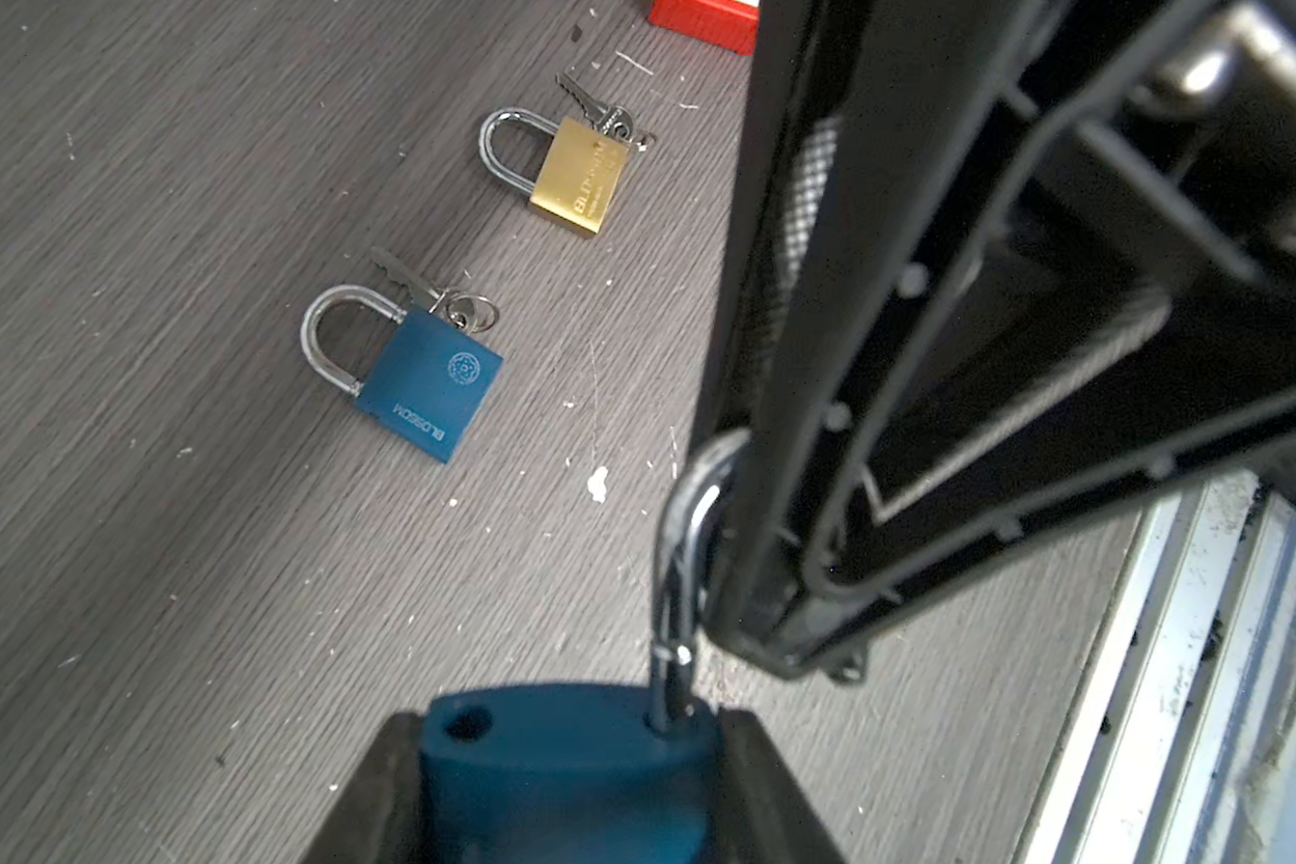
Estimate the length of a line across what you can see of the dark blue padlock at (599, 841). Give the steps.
Real size ≈ 3.4 cm
Edges: (428, 841), (708, 841)
Apparent size = 708 − 428 = 280 px
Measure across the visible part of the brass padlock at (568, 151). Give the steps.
Real size ≈ 5.1 cm
Edges: (500, 110), (619, 182)
Apparent size = √((619 − 500)² + (182 − 110)²) = 139 px
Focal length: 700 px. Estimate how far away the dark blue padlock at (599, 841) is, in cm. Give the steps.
Distance from the camera = focal length × real size ÷ apparent size = 700 × 3.4 ÷ 280 = 8.5 cm
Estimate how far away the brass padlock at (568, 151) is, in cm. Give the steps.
Distance from the camera = focal length × real size ÷ apparent size = 700 × 5.1 ÷ 139 = 25.7 cm
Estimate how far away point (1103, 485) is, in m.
0.075
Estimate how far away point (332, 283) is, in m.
0.236
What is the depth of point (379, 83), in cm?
25.3
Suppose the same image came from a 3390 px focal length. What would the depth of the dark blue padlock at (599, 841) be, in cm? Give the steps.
Distance from the camera = focal length × real size ÷ apparent size = 3390 × 3.4 ÷ 280 = 41.2 cm
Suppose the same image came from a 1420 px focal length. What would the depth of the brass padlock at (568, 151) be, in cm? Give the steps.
Distance from the camera = focal length × real size ÷ apparent size = 1420 × 5.1 ÷ 139 = 52.1 cm
